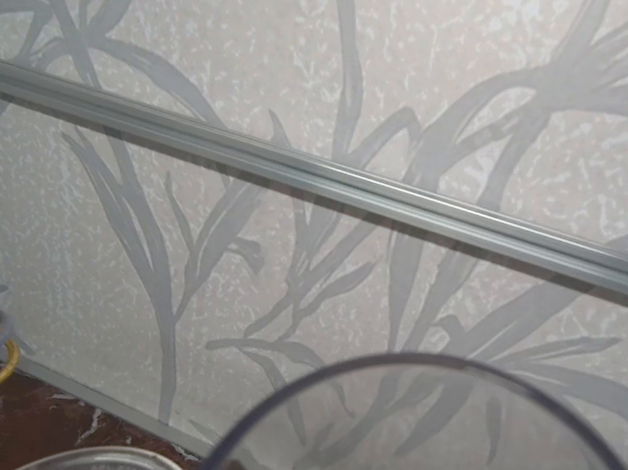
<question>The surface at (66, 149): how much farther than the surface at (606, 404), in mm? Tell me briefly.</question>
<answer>By about 257mm.</answer>
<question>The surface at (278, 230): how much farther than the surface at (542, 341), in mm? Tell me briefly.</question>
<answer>By about 120mm.</answer>
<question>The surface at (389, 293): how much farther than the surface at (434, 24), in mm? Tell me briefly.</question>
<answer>By about 79mm.</answer>
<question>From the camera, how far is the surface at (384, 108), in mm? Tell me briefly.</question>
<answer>449mm from the camera.</answer>
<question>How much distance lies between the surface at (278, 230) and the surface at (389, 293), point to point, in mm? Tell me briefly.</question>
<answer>About 147mm apart.</answer>
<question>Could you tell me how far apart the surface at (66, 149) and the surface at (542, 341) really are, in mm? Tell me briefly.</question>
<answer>That's roughly 620mm.</answer>
